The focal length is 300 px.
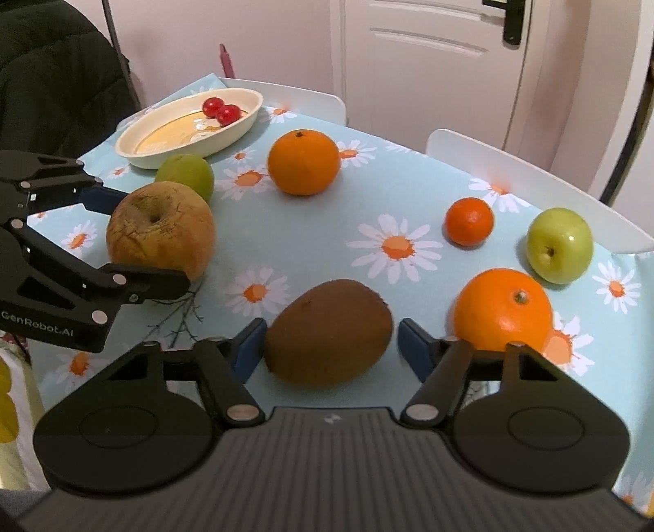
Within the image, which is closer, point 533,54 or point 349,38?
point 533,54

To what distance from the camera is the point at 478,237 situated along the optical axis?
195mm

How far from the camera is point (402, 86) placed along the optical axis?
1.116 meters

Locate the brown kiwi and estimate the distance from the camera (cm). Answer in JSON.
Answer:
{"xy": [329, 332], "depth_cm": 13.0}

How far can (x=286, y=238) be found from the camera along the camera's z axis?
0.730 feet

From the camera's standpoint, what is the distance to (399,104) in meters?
1.179

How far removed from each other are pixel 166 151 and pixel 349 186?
186 mm

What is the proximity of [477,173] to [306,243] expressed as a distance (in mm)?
178

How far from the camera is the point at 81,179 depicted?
0.147 m

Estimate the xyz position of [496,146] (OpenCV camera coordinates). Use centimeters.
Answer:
(64.0, -40.5, 100.5)

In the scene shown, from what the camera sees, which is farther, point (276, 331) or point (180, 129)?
point (180, 129)

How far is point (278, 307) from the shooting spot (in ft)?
0.597

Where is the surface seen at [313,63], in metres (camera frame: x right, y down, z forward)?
(-0.074, -0.822, 1.155)

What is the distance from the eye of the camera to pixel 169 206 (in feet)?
0.518

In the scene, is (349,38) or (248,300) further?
(349,38)

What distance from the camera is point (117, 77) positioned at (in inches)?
20.32

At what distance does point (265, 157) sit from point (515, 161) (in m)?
0.247

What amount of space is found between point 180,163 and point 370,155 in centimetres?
18.1
